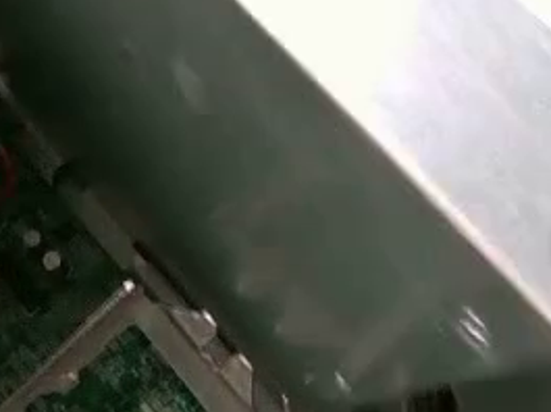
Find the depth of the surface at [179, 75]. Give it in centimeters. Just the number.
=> 10.0
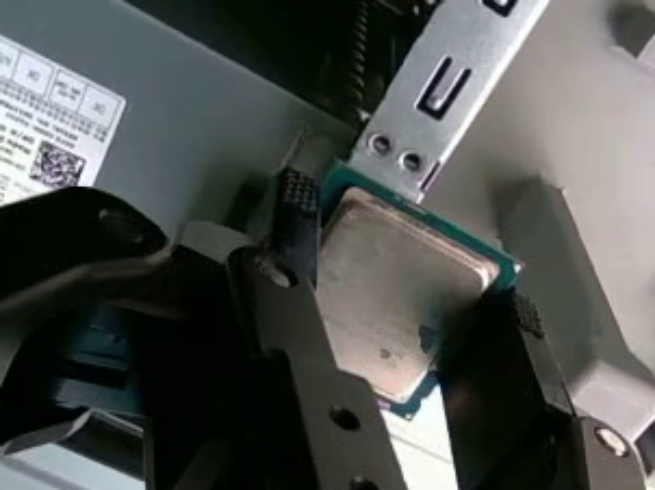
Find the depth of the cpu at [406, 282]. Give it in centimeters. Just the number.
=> 14.7
